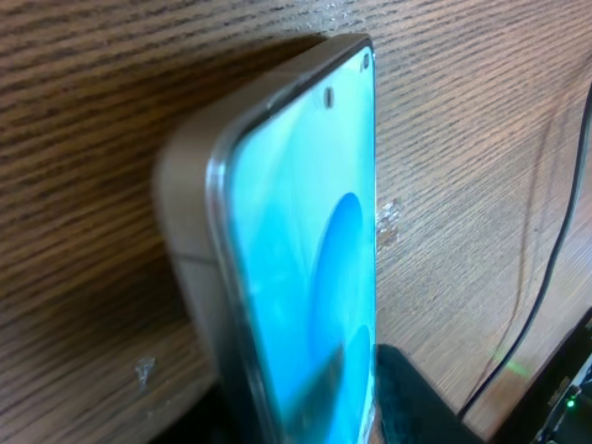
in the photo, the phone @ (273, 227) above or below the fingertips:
above
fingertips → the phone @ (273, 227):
5.4 centimetres
